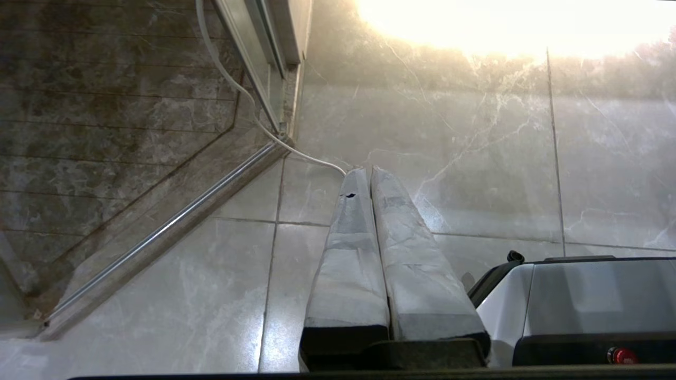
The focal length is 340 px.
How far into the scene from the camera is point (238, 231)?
69.5 cm

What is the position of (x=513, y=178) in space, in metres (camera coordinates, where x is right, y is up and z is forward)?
(0.369, 0.037, 0.708)

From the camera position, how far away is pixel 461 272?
66.6 cm

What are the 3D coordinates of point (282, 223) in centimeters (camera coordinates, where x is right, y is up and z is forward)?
(-10.3, -5.5, 69.7)

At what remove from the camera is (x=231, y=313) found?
656mm

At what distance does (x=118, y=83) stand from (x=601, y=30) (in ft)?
3.622

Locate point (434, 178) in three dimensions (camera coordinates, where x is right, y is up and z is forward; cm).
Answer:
(20.7, 3.7, 71.2)

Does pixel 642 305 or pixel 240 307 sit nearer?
pixel 642 305

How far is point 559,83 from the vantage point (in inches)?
29.84

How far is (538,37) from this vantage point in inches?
31.01

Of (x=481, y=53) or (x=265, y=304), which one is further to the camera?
(x=481, y=53)

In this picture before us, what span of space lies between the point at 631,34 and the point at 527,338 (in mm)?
794

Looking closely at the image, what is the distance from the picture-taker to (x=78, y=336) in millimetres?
652

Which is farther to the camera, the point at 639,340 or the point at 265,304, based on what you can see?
the point at 265,304

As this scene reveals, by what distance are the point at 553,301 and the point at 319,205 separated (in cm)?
42.7

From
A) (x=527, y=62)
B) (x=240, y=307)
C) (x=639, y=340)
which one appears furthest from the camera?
(x=527, y=62)

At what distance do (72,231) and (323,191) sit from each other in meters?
0.501

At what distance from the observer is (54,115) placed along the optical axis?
752mm

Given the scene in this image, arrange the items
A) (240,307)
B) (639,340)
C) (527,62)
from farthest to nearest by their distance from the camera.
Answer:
(527,62), (240,307), (639,340)

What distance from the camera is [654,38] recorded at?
2.556ft

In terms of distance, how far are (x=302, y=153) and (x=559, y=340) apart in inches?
21.13

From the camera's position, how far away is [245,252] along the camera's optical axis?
0.684 metres

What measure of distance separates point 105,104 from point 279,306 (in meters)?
0.579
